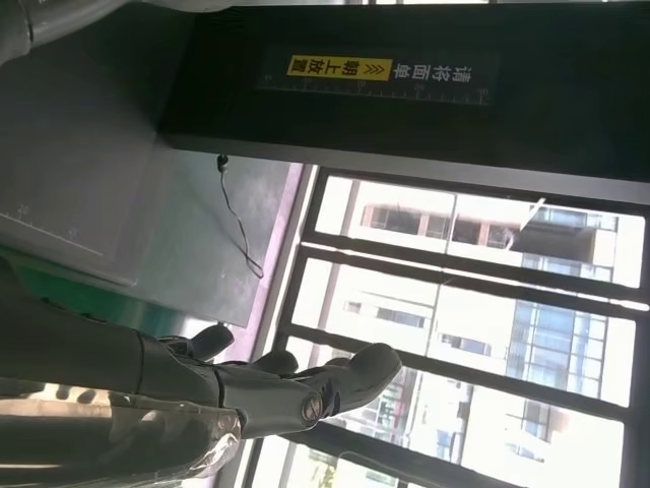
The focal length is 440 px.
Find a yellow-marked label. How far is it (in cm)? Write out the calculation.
Location: (324, 66)
Endpoints: (289, 65), (390, 70)
Span in pixels = √((390 − 289)² + (70 − 65)²) = 101 px
Real span ≈ 4.7 cm
Depth = focal length × real span ÷ span in pixels = 440 × 4.7 ÷ 101 = 20.5 cm
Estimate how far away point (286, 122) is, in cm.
19.6
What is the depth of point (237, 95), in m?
0.209
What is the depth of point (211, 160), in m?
0.279
